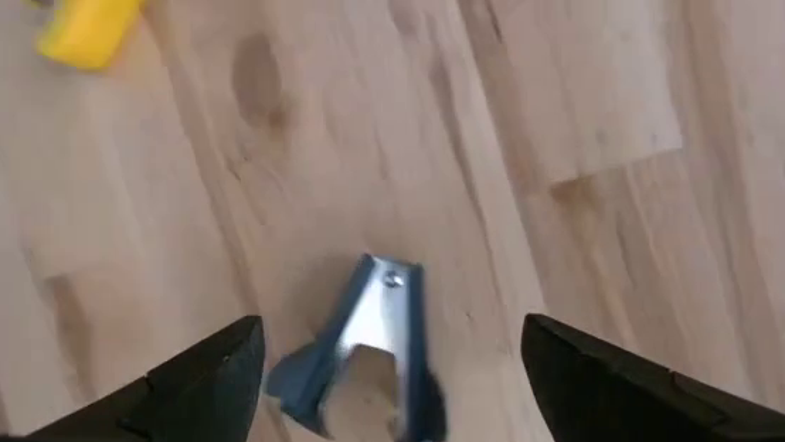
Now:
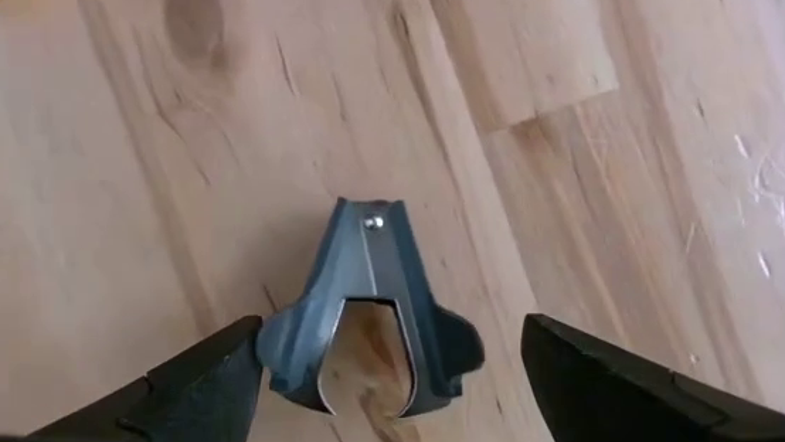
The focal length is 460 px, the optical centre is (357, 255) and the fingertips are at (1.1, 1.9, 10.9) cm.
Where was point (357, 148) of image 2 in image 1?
[395, 203]
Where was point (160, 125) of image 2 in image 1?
[229, 177]
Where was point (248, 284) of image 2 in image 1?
[296, 316]
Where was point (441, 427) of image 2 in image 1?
out of view
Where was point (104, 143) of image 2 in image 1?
[187, 191]
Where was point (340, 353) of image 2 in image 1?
[370, 385]
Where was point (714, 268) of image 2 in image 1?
[779, 347]
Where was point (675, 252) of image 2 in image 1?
[730, 331]
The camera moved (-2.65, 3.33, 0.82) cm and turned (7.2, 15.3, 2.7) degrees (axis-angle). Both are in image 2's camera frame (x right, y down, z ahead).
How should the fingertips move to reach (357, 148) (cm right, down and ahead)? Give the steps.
Match in image 1: (395, 203)
Lens distortion: small
With the camera's turn undone = (395, 203) rotated by (-7.2, -15.3, -2.7) degrees = (270, 262)
Parallax in y = 262 - 148 = 114 px
Pixels from centre = 262 - 255 = 7 px
Depth = (focal length * move down - pixels from centre * move ahead) / parallax = (460 * 3.33 - 7 * 0.82) / 114 = (1531.8 - 5.74) / 114 = 1526.06 / 114 = 13.4 cm
Right of the camera = (x - centre x) * depth / focal length = (357 - 357) * 13.4 / 460 = 0.0 cm
Down from the camera = (y - centre y) * depth / focal length = (148 - 255) * 13.4 / 460 = -3.1 cm
From the fingertips = (right, down, depth) - fingertips = (0.0, -3.1, 13.4) - (1.1, 1.9, 10.9) = (-1.1, -5.0, 2.5) cm
Would the fingertips close on that exact spot? no
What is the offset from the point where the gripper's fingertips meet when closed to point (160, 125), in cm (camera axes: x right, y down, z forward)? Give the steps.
Match in image 1: (229, 177)
Lens distortion: small
With the camera's turn undone = (229, 177) rotated by (-7.2, -15.3, -2.7) degrees = (82, 240)
Parallax in y = 240 - 125 = 115 px
Pixels from centre = 240 - 255 = -15 px
Depth = (focal length * move down - pixels from centre * move ahead) / parallax = (460 * 3.33 - (-15) * 0.82) / 115 = (1531.8 - (-12.3)) / 115 = 1544.1 / 115 = 13.4 cm
Right of the camera = (x - centre x) * depth / focal length = (160 - 357) * 13.4 / 460 = -5.7 cm
Down from the camera = (y - centre y) * depth / focal length = (125 - 255) * 13.4 / 460 = -3.8 cm
From the fingertips = (right, down, depth) - fingertips = (-5.7, -3.8, 13.4) - (1.1, 1.9, 10.9) = (-6.8, -5.7, 2.5) cm
Would the fingertips close on that exact spot? no
